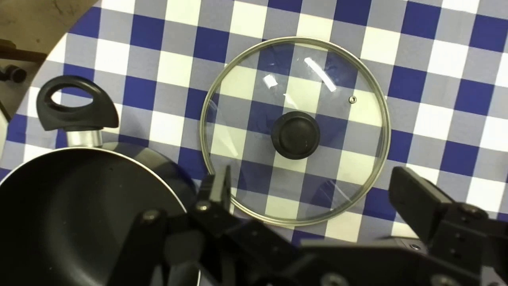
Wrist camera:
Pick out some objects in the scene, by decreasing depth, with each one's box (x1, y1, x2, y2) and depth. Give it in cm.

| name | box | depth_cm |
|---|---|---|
| black cooking pot | [0, 76, 196, 286] | 40.4 |
| blue checkered tablecloth | [0, 0, 508, 243] | 36.7 |
| glass pot lid | [200, 37, 391, 226] | 33.3 |

